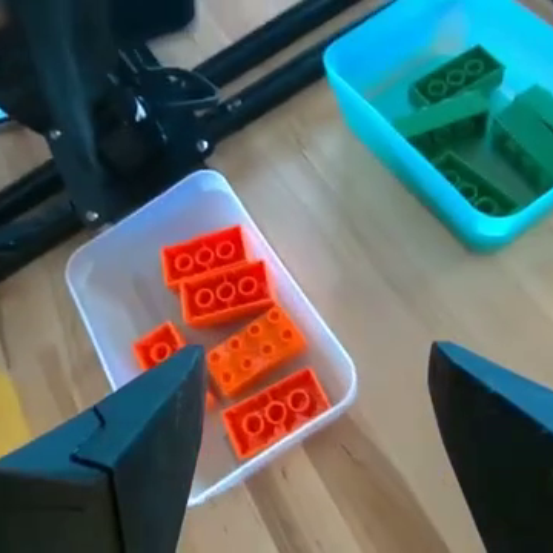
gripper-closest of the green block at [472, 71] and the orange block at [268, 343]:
The orange block
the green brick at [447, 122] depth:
0.348 meters
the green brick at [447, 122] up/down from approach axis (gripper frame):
Up 0.036 meters
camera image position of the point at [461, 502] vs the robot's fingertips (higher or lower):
Lower
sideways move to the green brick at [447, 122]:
Right 0.111 meters
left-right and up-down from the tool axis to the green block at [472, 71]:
Right 0.137 meters, up 0.071 meters
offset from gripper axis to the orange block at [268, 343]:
Left 0.015 meters, down 0.098 meters
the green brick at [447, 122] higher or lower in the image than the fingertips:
Higher
